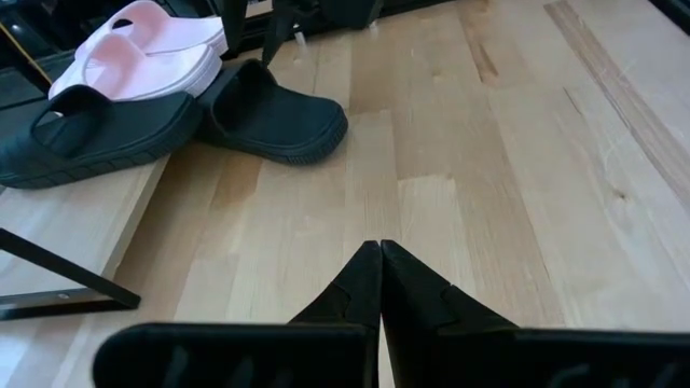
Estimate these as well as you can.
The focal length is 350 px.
1. Compare point x=539, y=64 with point x=372, y=210: which one is closer to the camera?
point x=372, y=210
2. Estimate the distance from the camera to point x=30, y=331. [centimetres] Leave out the unit.
31
3. Depth to point x=199, y=101, please. [centimetres] Leave out the unit.
37
4. Looking at this photo, what's the depth of point x=215, y=143, in centimetres? Leave out the unit.
40
5. Tell me the distance from the viewpoint to point x=299, y=160. [centimetres] Leave out the unit.
34
